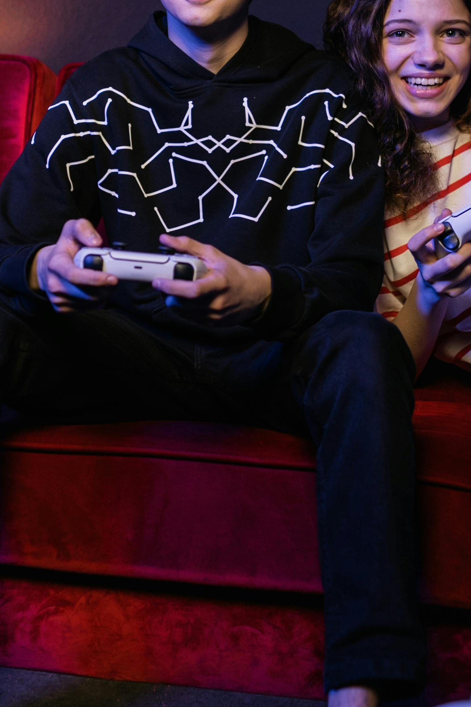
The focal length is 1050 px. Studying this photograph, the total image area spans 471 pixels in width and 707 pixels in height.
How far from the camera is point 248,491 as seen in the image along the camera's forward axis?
4.00ft

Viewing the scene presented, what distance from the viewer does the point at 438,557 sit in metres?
1.18

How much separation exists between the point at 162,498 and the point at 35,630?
27 cm

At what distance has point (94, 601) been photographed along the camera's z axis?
1.34 metres

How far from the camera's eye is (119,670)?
1.36 meters

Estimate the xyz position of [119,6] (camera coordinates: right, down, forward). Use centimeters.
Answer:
(-25, -73, 218)

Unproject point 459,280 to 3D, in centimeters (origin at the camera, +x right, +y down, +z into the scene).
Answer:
(27, -9, 124)

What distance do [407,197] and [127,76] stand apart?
1.43ft

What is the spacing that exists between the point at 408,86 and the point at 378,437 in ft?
1.98

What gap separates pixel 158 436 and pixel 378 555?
0.35 meters

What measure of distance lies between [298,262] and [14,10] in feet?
3.89

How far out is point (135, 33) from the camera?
184cm

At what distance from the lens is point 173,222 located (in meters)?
1.42

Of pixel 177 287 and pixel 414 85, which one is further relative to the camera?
pixel 414 85

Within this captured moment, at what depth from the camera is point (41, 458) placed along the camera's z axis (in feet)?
4.20

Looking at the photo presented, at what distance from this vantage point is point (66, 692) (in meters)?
1.34

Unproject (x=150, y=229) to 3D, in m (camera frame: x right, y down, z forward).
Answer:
(-0.12, -0.17, 1.42)

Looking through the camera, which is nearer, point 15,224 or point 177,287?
point 177,287

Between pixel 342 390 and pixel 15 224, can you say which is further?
pixel 15 224

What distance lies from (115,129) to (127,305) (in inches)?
9.9

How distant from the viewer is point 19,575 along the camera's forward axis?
1.35m
